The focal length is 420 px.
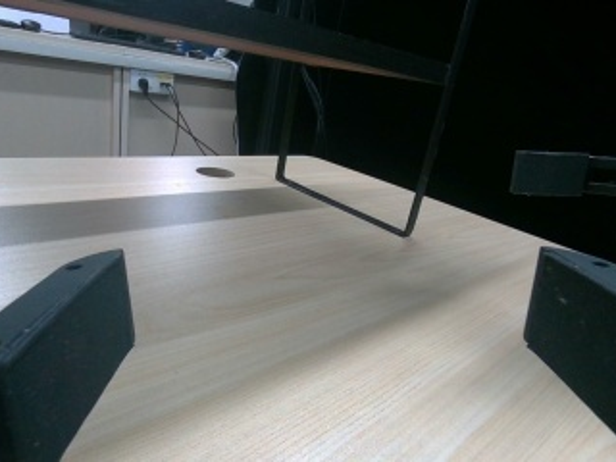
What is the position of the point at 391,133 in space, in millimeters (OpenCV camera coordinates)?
(278, -324, 1405)

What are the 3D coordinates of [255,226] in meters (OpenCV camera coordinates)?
(-0.057, -0.005, 0.445)

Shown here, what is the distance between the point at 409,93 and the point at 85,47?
115.3 centimetres

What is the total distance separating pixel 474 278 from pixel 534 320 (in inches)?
12.97

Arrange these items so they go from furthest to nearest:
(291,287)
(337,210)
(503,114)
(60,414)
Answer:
(503,114) > (337,210) > (291,287) > (60,414)

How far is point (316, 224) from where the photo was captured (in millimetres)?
488

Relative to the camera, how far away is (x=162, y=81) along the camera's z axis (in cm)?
170.5

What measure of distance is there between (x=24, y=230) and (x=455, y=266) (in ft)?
1.337

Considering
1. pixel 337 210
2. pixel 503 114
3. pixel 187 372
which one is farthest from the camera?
pixel 503 114

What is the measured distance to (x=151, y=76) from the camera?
1.668 m

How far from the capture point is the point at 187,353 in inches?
9.30

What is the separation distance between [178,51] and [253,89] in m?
0.510

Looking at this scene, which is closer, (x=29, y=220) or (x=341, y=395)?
(x=341, y=395)

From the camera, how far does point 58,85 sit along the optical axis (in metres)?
1.481

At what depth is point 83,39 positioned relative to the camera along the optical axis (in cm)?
150.6

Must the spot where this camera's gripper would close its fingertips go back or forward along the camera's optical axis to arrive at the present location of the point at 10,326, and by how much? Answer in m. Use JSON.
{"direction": "back", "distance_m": 0.055}

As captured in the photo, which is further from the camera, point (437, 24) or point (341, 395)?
point (437, 24)

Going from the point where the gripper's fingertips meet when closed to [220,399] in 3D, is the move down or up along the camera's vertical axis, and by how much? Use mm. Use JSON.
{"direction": "down", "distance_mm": 77}

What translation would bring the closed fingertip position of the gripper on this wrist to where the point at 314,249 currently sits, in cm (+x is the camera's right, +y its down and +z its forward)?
(0.0, 1.1, 30.2)

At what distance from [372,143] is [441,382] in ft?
4.223

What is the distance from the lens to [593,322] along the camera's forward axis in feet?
0.283

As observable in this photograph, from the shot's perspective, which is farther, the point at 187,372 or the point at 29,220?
the point at 29,220

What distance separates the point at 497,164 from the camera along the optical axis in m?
1.178

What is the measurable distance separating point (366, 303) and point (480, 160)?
1021 millimetres

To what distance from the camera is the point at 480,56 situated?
117.6 centimetres

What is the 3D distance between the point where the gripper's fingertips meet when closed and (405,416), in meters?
0.145

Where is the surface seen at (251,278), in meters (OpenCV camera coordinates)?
(-0.046, 0.038, 0.337)
